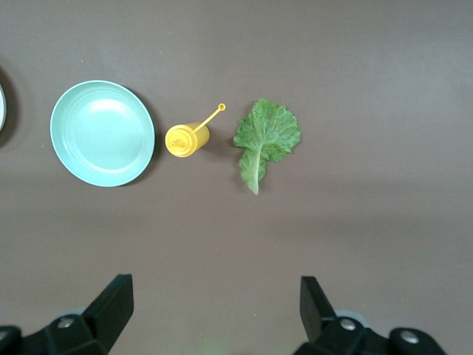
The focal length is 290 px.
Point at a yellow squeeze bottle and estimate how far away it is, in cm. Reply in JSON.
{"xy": [185, 138], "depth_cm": 40.4}
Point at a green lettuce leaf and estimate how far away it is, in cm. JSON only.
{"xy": [268, 133], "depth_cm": 53.1}
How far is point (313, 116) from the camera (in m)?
0.540
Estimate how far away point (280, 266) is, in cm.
61.1
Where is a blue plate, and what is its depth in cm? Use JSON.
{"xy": [102, 129], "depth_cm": 55.1}
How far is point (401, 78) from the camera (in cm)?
52.0
